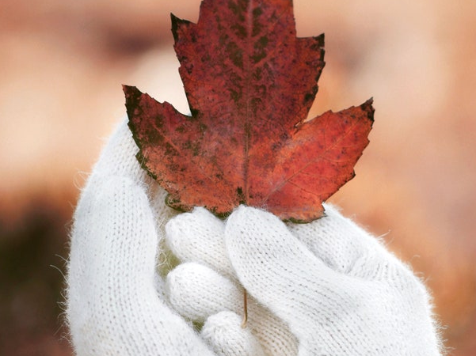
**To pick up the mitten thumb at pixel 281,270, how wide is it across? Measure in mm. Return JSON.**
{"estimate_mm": 34}

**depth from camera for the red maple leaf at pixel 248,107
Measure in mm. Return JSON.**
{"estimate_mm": 480}

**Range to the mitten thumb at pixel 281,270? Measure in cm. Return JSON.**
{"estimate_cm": 48.5}

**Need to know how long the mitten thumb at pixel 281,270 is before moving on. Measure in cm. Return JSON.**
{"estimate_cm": 6.5}

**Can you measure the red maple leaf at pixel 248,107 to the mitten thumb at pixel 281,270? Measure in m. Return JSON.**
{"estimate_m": 0.077}

